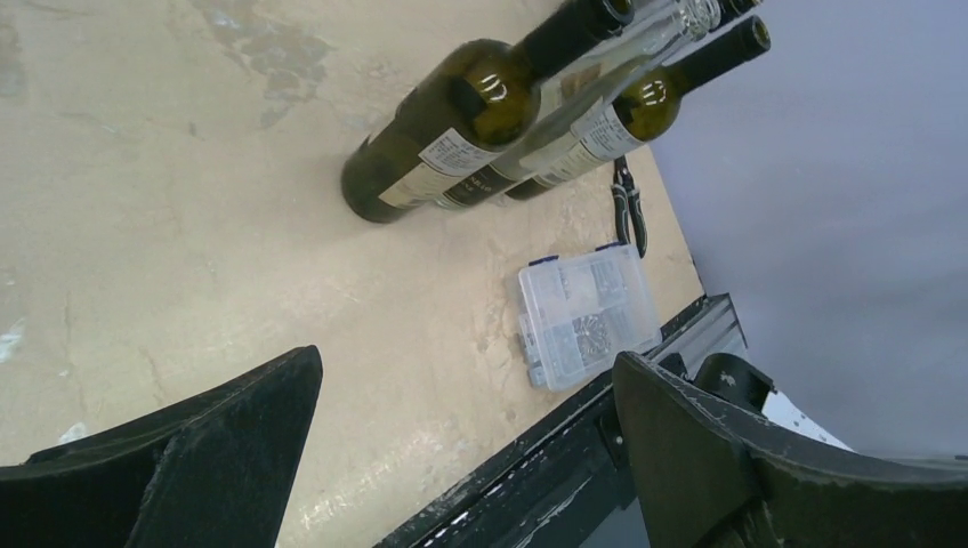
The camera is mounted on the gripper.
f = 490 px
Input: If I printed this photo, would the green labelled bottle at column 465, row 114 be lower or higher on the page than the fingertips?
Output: higher
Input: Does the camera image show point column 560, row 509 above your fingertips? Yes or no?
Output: no
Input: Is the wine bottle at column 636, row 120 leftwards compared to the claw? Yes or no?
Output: no
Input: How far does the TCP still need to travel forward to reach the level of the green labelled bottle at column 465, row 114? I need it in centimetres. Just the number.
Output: 20.2
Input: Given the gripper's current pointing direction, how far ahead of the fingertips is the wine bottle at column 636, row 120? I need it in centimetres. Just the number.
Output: 31.0
